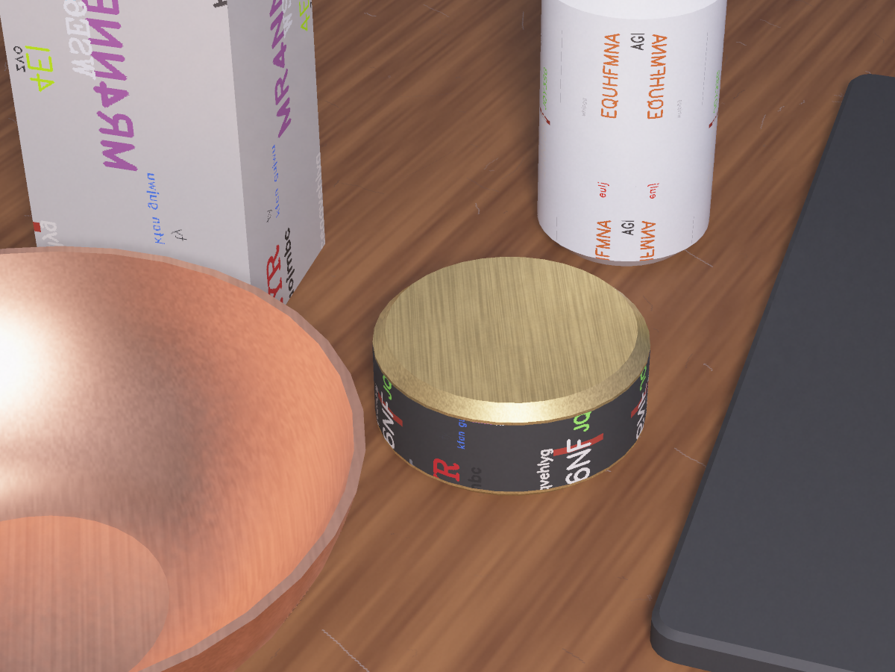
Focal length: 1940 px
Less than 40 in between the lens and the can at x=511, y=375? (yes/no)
yes
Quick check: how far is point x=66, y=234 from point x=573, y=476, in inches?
about 7.4 in
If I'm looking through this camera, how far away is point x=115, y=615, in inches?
about 21.1 in
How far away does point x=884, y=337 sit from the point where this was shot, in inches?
about 24.6 in
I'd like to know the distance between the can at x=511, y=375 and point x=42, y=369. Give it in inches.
about 5.6 in
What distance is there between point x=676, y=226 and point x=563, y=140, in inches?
about 2.0 in
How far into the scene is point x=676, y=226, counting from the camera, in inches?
about 26.4 in
